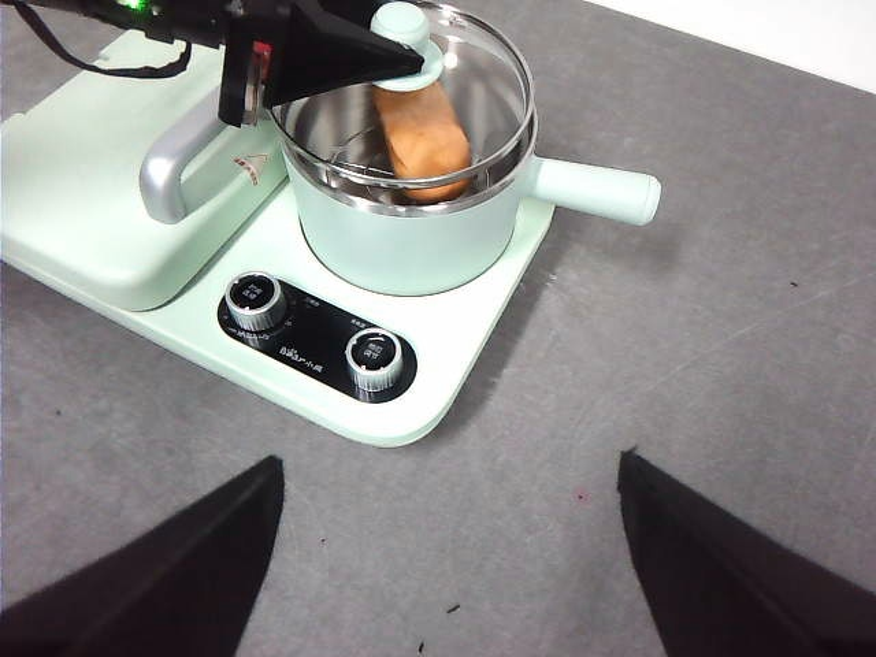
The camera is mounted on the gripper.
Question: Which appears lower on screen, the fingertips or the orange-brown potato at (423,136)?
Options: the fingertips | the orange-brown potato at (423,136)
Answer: the fingertips

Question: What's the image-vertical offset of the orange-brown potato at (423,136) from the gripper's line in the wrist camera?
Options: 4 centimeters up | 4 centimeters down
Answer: 4 centimeters up

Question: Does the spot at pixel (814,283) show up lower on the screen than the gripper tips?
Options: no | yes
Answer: no

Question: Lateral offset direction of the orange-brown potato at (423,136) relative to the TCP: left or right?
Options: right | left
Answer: left

